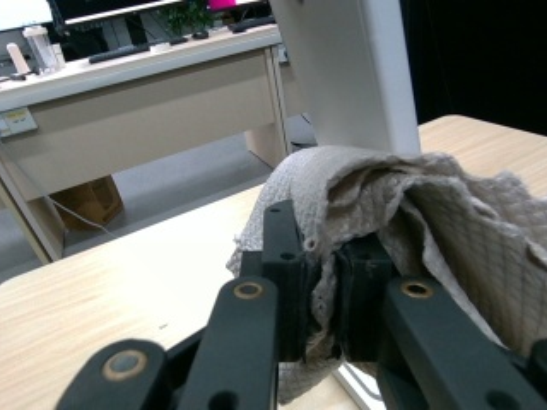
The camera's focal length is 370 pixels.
Tell me the distance from the viewpoint to the spot at pixel <159, 70>. In feet, please.

4.8

Where in the image do you see a cardboard box, and how far from the camera (in feet)?

<89, 200>, 6.0 ft

How far away does the spot at pixel <9, 130> sit from the point where this was shot, in feet?

4.5

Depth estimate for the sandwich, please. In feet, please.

sandwich not found

